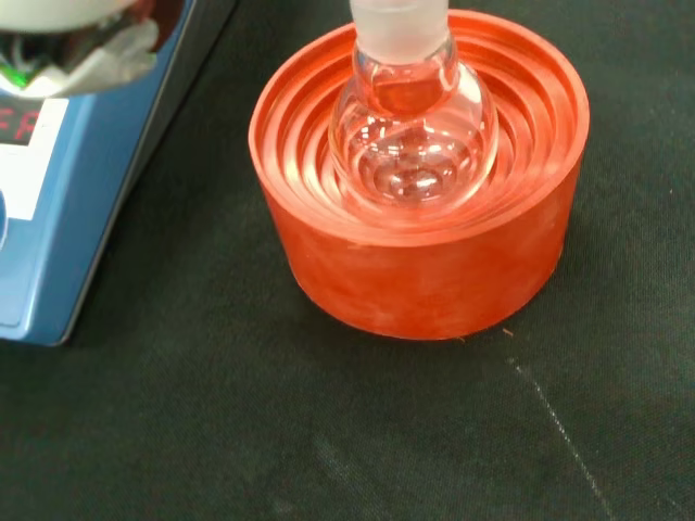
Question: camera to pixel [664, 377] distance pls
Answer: I'd estimate 18.3 cm.

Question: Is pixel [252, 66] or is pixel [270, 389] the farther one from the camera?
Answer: Pixel [252, 66] is the more distant one.

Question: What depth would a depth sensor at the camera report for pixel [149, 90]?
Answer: The depth is 22.5 cm.

